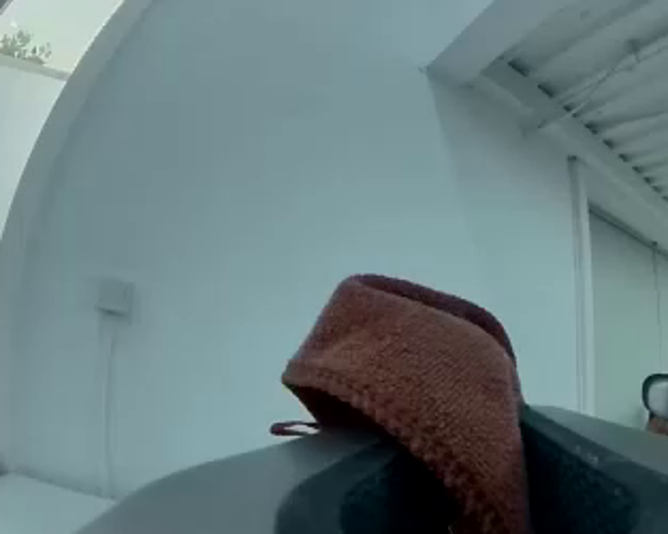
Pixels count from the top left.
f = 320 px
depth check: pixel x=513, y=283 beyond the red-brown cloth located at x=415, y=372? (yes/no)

yes

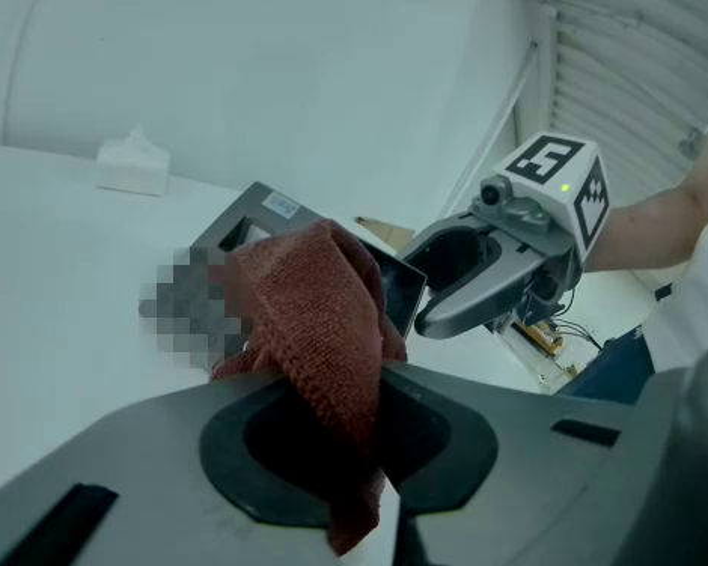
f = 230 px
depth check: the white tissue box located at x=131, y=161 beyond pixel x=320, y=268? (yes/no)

yes

